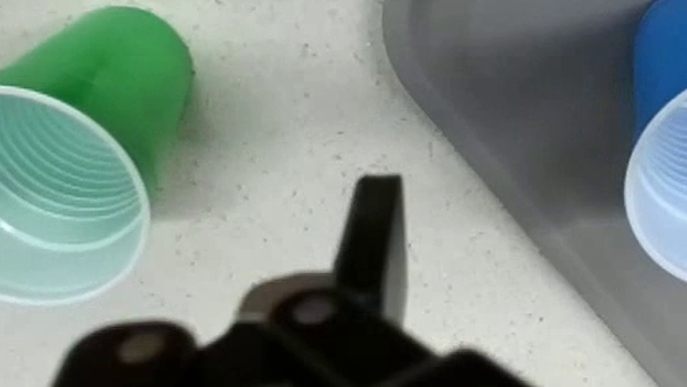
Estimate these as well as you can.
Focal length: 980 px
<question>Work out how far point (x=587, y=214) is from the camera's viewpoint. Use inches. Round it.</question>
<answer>Approximately 18 inches.</answer>
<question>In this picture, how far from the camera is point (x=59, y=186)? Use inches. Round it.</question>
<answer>Approximately 17 inches.</answer>
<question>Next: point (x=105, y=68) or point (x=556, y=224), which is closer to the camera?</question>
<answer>Point (x=105, y=68).</answer>
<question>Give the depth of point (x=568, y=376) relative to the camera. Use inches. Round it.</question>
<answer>Approximately 21 inches.</answer>
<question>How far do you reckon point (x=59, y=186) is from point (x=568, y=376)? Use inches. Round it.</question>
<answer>Approximately 11 inches.</answer>
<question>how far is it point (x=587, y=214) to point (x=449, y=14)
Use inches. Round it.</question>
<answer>Approximately 5 inches.</answer>
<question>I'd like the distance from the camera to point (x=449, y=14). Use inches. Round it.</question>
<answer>Approximately 17 inches.</answer>
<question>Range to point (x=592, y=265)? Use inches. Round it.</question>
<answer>Approximately 19 inches.</answer>
